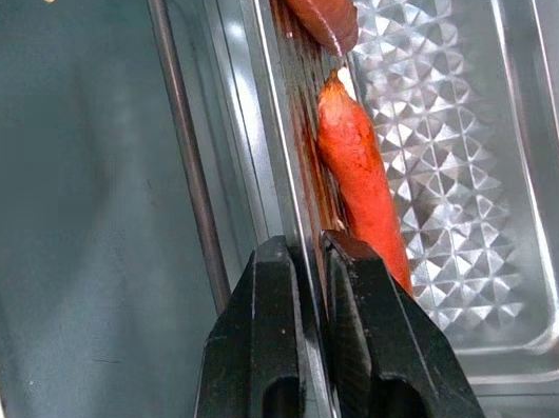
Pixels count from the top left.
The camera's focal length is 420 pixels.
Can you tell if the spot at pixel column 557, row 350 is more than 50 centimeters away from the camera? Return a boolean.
False
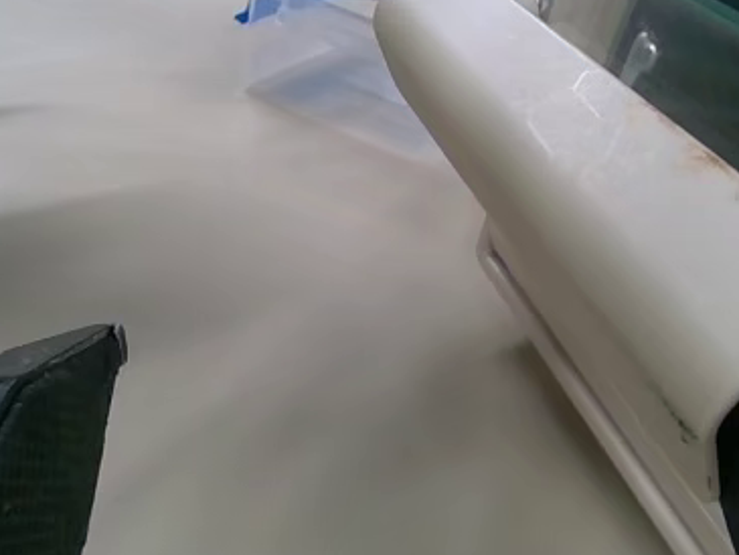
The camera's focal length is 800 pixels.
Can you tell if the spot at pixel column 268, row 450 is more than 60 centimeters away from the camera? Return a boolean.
False
